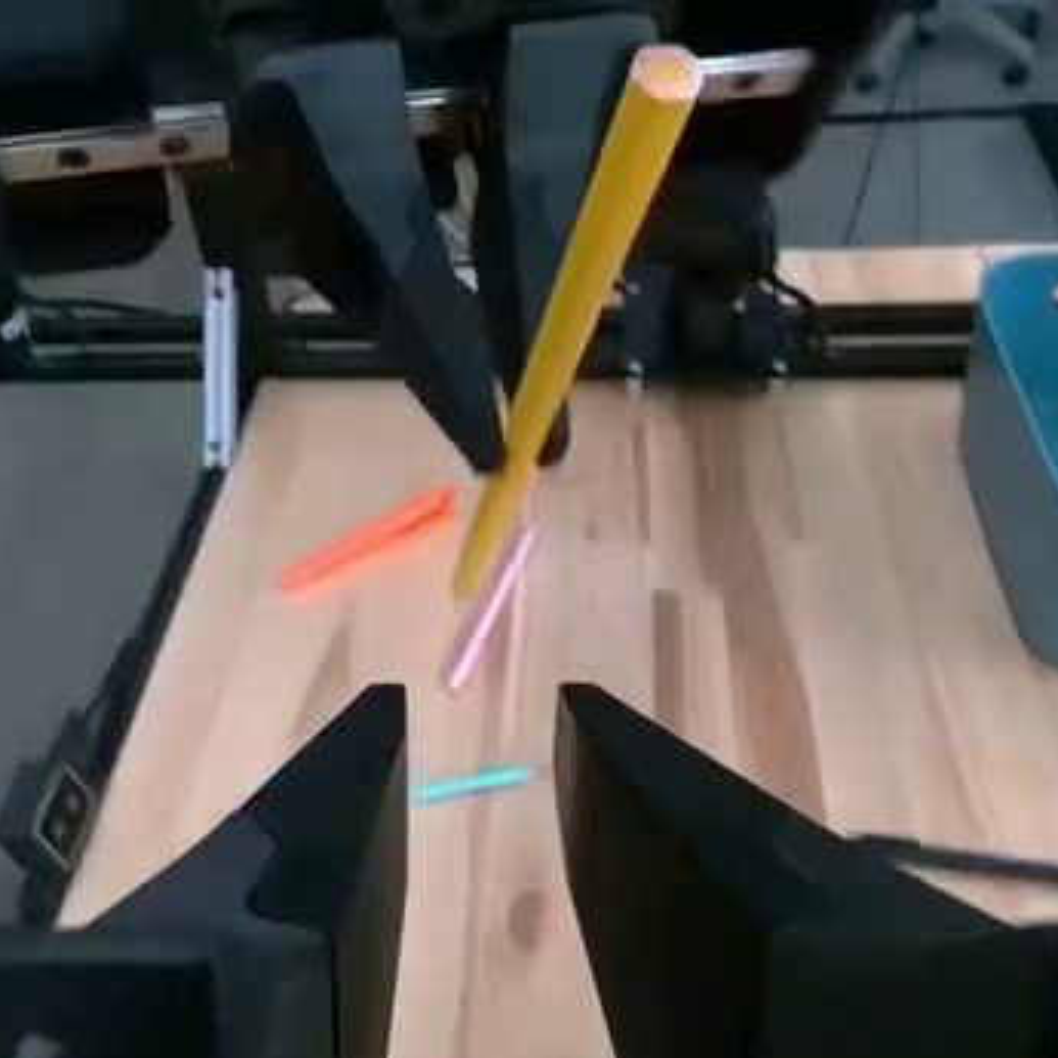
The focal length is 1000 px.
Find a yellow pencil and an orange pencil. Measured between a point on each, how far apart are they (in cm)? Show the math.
Yellow pencil: at (663, 81), depth: about 8.9 cm
Orange pencil: at (424, 516), depth: about 70.7 cm
Offset in the image plane: about 1.7 cm
Depth offset = 70.7 - 8.9 = 61.8 cm
Distance = sqrt(offset in the image plane^2 + depth offset^2) = sqrt(1.7^2 + 61.8^2) = 61.8 cm
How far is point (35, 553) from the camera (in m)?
1.954
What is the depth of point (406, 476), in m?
0.743
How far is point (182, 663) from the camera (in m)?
0.643
